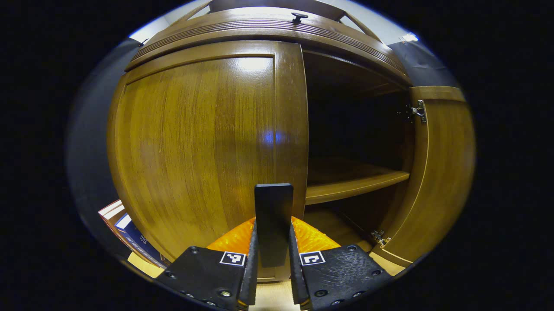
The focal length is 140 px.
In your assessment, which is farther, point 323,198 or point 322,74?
point 322,74

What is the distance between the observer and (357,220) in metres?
0.364

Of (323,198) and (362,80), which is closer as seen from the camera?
(323,198)

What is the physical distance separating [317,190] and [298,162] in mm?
53

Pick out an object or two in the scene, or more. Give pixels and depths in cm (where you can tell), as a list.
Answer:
- brown wooden shoe cabinet (268, 33)
- dark upright handle (273, 202): 10.5 cm

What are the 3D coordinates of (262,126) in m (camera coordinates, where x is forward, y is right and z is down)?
(0.124, -0.013, -0.033)

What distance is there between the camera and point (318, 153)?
0.461 metres

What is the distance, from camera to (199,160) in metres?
0.117

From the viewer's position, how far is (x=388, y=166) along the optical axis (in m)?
0.244

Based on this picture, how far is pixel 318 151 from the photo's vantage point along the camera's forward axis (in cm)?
46.0

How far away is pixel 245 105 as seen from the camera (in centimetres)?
11.6

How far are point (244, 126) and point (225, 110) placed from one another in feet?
0.083

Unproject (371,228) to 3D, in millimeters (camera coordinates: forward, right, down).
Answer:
(285, 282, 238)

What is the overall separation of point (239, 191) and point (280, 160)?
5.5 cm

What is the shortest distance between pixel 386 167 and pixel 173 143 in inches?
14.98

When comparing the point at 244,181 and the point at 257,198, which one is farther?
the point at 244,181

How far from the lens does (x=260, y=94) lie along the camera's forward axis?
116 millimetres

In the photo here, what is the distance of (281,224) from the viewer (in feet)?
0.350
